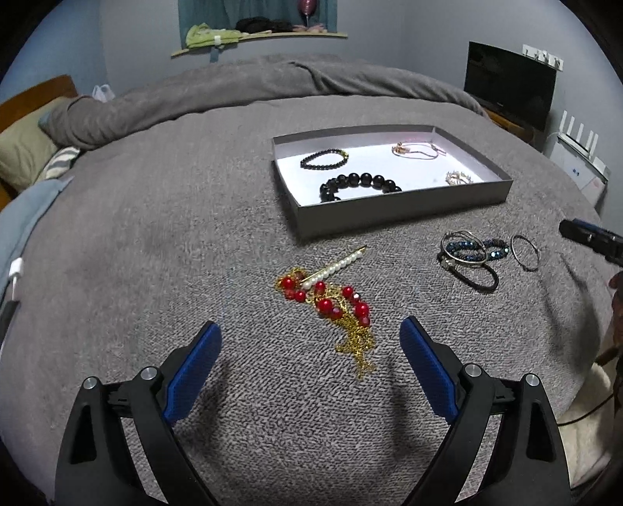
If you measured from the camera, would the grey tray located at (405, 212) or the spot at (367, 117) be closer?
It looks like the grey tray located at (405, 212) is nearer.

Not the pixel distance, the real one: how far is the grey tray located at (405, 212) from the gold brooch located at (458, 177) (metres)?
roughly 0.156 m

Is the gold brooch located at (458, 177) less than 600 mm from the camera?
yep

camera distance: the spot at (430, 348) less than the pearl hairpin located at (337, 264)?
yep

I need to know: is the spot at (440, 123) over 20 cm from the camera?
yep

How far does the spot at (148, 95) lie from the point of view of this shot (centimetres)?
I'd say 59.9 cm.

